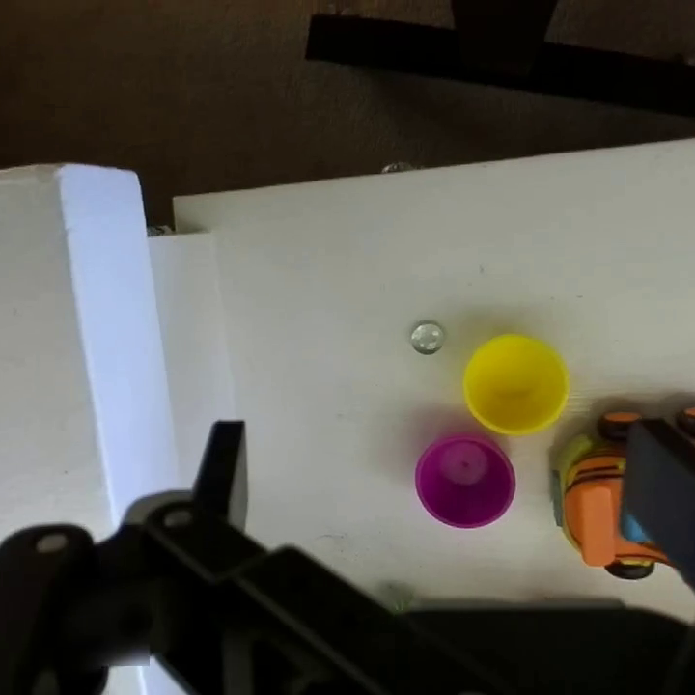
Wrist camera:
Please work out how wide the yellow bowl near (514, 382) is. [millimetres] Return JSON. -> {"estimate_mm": 60}
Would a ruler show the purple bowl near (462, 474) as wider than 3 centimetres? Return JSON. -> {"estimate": true}
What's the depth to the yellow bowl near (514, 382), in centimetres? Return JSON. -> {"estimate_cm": 44.2}
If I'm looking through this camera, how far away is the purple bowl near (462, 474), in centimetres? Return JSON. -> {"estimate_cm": 46.5}
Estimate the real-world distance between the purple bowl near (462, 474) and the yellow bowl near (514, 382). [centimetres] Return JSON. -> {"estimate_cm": 7.1}
